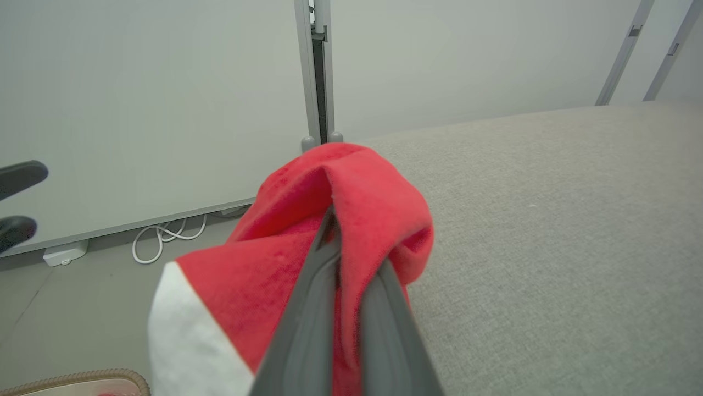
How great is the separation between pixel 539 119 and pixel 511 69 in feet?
1.47

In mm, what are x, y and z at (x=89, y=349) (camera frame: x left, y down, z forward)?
(527, 312, 516)

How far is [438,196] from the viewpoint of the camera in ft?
0.97

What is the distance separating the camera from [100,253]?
0.73 m

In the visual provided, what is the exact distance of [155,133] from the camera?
2.005 feet

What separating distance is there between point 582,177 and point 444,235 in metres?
0.20

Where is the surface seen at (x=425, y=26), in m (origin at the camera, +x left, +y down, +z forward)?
(-0.191, -0.426, 0.661)

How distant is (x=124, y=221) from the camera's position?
70.2cm

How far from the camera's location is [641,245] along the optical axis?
0.22 metres

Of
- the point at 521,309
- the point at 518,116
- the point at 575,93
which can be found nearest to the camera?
the point at 521,309

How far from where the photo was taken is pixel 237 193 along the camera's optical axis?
76.4 cm

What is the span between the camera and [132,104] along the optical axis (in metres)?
0.56

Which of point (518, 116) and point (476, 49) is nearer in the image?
point (518, 116)

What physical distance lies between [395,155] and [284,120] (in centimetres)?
40.8

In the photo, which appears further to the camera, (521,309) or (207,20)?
(207,20)

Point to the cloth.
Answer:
[351, 187]

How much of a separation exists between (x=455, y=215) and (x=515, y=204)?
0.07 meters

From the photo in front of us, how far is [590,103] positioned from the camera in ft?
3.27
